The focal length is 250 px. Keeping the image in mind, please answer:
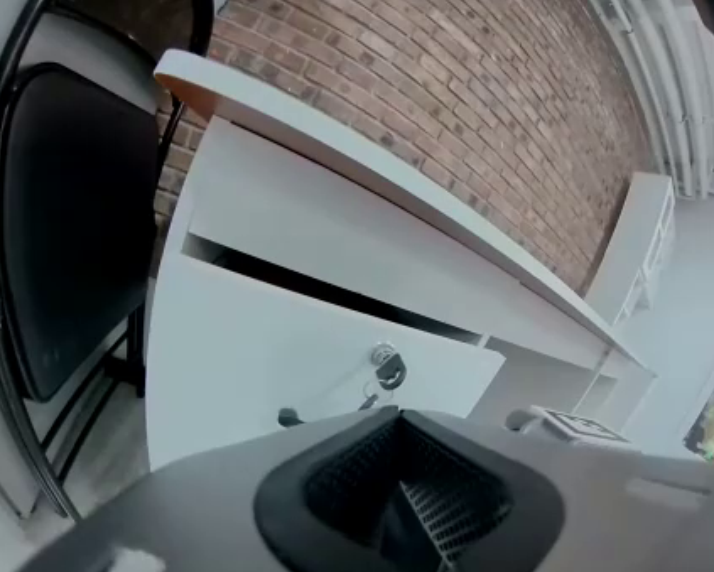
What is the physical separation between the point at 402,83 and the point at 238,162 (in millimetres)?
750

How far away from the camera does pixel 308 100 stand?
1.985ft

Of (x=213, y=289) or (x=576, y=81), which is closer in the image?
(x=213, y=289)

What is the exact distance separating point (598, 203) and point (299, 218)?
1817mm

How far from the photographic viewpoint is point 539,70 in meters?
0.72

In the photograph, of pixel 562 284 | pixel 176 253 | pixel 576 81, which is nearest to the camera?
pixel 176 253

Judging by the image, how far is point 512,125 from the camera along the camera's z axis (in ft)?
2.57

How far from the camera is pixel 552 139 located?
0.85 meters

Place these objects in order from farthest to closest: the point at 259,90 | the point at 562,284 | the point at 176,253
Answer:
the point at 562,284, the point at 176,253, the point at 259,90

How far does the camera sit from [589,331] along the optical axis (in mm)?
382

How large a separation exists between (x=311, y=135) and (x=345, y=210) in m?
0.08

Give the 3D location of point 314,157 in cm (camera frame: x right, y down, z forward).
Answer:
(-2.9, -8.3, 15.8)

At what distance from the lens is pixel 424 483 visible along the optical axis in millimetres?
83

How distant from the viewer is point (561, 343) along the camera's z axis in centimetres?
35.3

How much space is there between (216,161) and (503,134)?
3.395 ft

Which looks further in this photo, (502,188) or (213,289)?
(502,188)

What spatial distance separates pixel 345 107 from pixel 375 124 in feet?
0.33

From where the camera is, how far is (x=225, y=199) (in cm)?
16.3

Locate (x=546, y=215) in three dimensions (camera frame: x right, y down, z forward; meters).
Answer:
(0.892, -0.349, 0.991)

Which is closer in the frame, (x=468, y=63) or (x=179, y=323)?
(x=179, y=323)

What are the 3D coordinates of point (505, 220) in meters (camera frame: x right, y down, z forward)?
(0.611, -0.281, 0.930)

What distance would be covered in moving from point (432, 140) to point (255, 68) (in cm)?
55.9

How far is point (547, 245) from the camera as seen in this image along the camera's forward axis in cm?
106.6
